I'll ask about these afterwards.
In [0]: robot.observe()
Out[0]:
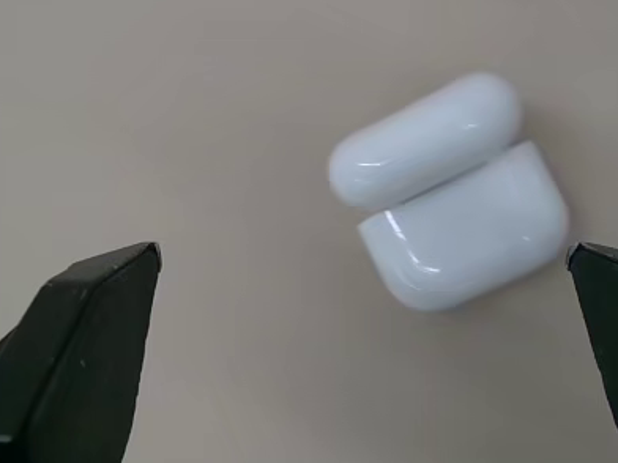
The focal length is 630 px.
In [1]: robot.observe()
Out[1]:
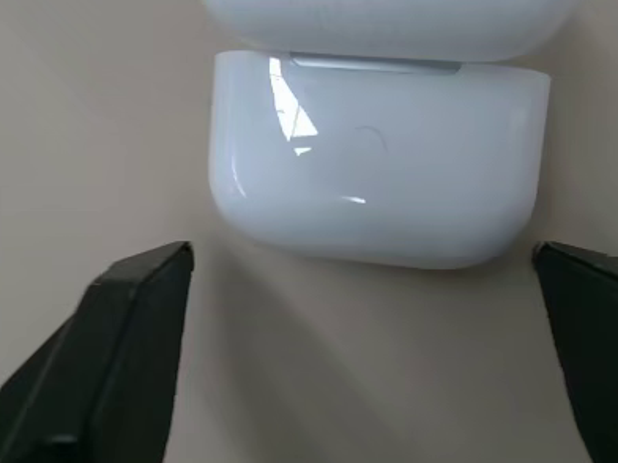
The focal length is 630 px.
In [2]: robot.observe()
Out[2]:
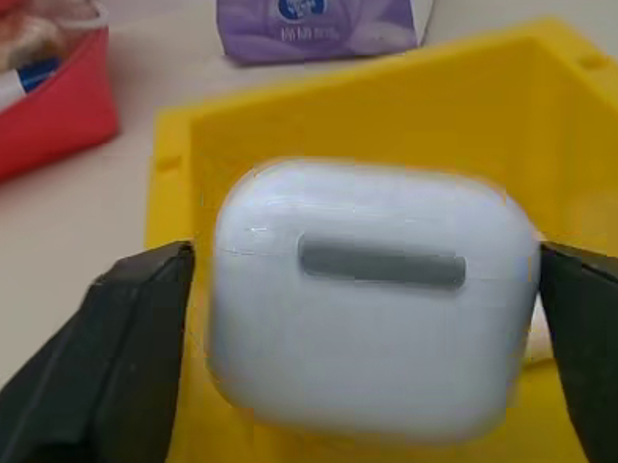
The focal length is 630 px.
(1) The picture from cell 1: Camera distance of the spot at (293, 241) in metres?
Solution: 0.092
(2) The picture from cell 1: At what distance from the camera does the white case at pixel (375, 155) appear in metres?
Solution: 0.086
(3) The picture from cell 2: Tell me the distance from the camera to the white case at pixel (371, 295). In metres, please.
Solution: 0.096
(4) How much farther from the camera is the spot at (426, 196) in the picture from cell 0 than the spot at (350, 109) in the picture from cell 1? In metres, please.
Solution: 0.073
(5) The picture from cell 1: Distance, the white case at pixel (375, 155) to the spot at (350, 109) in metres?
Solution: 0.007
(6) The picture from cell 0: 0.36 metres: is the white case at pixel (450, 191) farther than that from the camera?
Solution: no
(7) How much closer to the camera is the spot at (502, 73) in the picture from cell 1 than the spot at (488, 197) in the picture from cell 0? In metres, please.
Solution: 0.073
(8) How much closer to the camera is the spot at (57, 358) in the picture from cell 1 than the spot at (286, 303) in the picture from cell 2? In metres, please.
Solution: 0.032
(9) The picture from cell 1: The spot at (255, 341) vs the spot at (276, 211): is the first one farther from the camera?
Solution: yes
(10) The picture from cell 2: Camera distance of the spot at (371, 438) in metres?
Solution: 0.101
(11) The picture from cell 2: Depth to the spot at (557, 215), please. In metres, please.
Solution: 0.178
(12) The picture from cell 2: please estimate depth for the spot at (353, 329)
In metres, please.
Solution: 0.097
